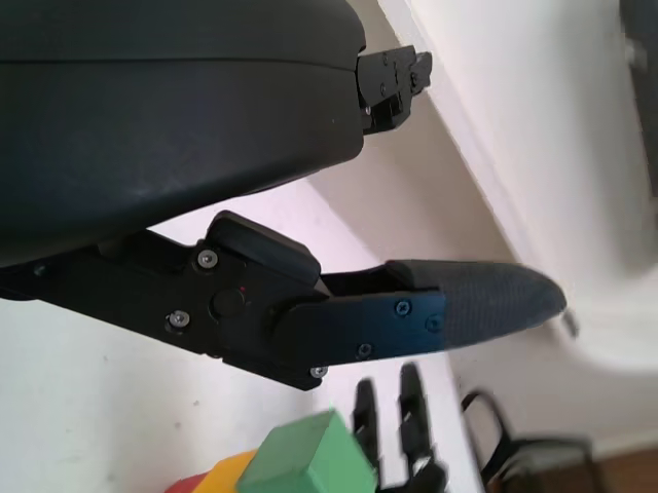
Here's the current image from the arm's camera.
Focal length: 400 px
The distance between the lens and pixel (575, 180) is 0.50 meters.
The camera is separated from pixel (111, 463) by 0.24 meters.
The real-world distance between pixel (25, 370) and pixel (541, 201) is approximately 0.56 meters.
